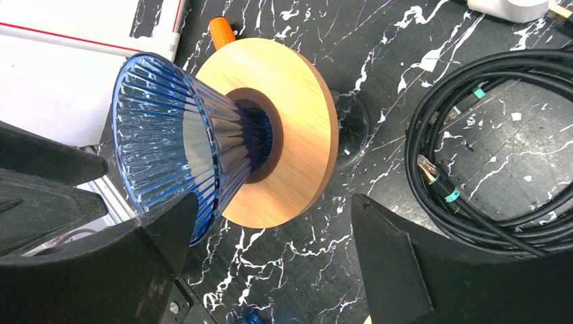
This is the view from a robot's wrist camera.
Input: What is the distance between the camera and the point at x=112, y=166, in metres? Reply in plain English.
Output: The range from the camera to the point at x=112, y=166 is 0.559 m.
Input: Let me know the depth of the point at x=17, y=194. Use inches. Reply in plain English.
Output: Looking through the camera, the point at x=17, y=194 is about 5.2 in away.
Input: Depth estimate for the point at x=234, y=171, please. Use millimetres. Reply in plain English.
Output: Measured from the camera, the point at x=234, y=171 is 142 mm away.
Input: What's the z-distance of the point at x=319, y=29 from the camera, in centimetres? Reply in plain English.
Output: Along the camera's viewing axis, the point at x=319, y=29 is 30.2 cm out.
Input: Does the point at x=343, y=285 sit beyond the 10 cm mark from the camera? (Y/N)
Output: Y
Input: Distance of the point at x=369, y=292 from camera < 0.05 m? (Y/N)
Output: N
